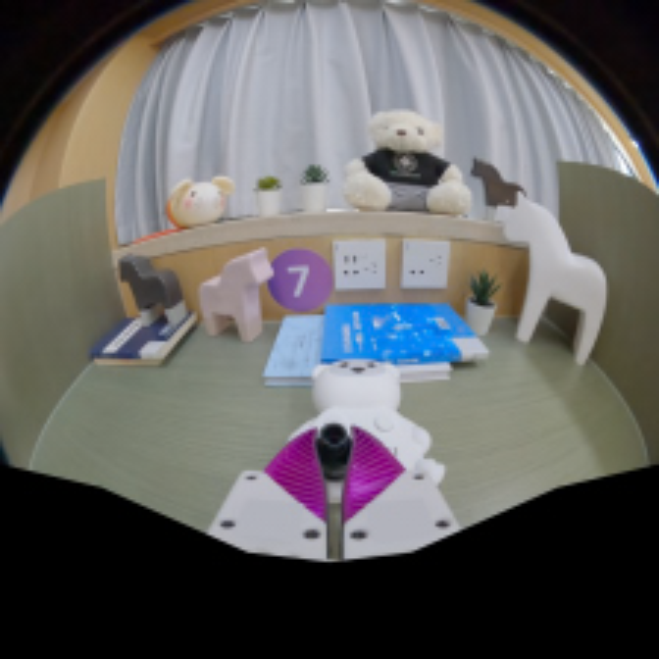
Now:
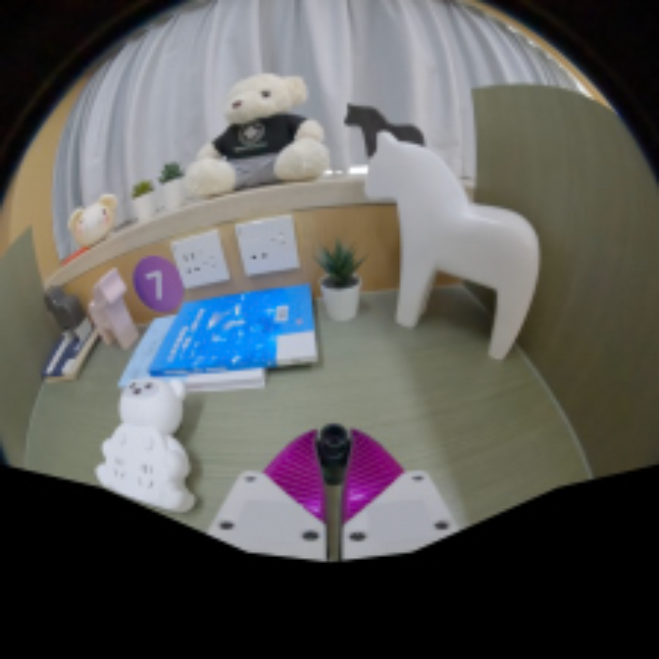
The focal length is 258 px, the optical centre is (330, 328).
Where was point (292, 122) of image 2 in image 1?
[437, 162]
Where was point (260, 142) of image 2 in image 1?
[414, 173]
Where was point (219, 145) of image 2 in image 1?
[369, 164]
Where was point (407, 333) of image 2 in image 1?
[525, 346]
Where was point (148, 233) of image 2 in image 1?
[305, 225]
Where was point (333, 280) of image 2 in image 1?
[477, 301]
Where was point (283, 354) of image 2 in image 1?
[467, 351]
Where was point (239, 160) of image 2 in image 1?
[393, 183]
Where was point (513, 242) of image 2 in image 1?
[594, 280]
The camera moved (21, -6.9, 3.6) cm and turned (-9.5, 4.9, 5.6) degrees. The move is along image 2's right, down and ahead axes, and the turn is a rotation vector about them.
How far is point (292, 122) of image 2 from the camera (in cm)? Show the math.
Match in image 1: (437, 162)
Lens distortion: too large to triangulate
Depth by eye ≈ 31.7 cm
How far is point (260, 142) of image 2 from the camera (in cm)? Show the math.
Match in image 1: (414, 173)
Lens distortion: too large to triangulate
Depth by eye ≈ 32.7 cm
